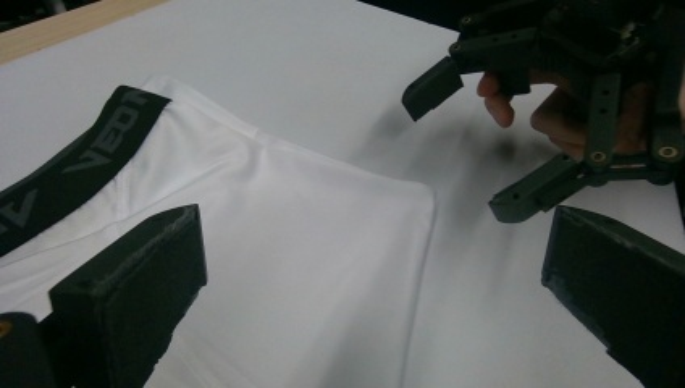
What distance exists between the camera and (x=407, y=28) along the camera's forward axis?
1.296 feet

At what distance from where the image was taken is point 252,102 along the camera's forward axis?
27.7cm

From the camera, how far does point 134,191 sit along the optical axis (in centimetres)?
19.1

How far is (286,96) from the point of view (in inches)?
11.31

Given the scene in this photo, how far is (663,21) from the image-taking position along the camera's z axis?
15.5cm

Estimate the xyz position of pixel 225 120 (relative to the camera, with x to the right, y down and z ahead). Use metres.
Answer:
(-0.077, -0.049, 0.231)

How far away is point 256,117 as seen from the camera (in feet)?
0.87

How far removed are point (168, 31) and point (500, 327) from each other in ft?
1.22

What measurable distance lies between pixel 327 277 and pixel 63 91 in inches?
9.85

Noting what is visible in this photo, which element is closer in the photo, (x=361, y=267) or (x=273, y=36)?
(x=361, y=267)

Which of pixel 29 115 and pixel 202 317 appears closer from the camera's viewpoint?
pixel 202 317

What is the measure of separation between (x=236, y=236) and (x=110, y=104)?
0.390ft

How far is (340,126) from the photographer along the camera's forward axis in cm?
26.8

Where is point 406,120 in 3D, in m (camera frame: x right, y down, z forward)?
(0.051, -0.059, 0.283)

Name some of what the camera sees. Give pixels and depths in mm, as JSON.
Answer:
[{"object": "black waistband", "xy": [71, 162], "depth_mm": 197}]

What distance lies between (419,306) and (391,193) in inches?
2.77

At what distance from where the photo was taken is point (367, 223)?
8.02 inches

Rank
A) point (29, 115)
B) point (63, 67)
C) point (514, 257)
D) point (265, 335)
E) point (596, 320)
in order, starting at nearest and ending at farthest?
point (596, 320), point (265, 335), point (514, 257), point (29, 115), point (63, 67)
